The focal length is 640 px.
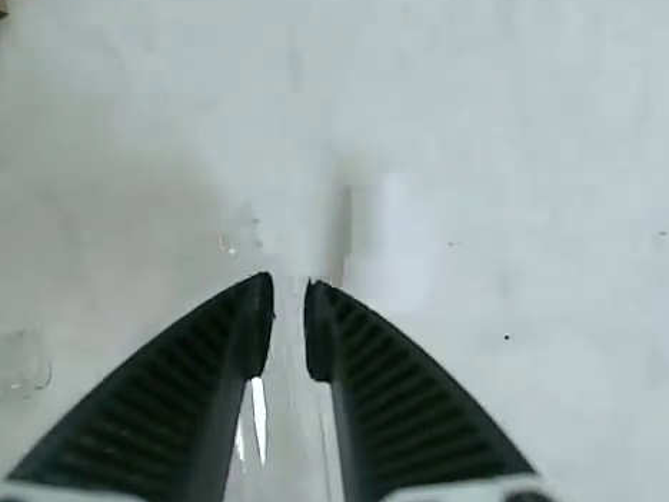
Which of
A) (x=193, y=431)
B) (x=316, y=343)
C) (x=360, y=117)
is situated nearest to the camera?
(x=193, y=431)

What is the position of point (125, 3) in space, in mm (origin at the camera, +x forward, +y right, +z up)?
(187, -61, 73)

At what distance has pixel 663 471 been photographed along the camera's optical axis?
20.4 centimetres

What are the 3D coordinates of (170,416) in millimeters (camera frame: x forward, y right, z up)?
(96, -24, -24)

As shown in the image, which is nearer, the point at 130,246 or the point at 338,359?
the point at 338,359

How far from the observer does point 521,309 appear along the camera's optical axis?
0.649 ft

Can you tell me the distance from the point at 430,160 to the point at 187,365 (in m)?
0.110

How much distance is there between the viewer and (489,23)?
0.612 feet

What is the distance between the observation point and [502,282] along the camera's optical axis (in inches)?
7.75

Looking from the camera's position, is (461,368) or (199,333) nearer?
(199,333)

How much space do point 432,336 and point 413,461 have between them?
0.365 ft

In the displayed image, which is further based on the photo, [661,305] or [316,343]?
[661,305]

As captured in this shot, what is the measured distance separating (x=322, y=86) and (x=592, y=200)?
0.087m

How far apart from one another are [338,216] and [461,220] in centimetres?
3.7

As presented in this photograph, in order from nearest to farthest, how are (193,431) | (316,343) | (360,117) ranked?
(193,431) < (316,343) < (360,117)

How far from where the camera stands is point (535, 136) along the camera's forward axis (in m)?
0.191

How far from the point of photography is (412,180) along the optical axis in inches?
7.59

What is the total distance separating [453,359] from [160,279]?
9.4cm

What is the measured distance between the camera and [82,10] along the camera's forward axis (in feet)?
0.614

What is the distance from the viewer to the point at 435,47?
0.615 feet

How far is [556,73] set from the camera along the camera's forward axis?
0.188m

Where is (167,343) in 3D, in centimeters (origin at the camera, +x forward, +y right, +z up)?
(11.1, -2.9, -1.6)

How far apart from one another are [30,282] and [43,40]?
0.073 meters
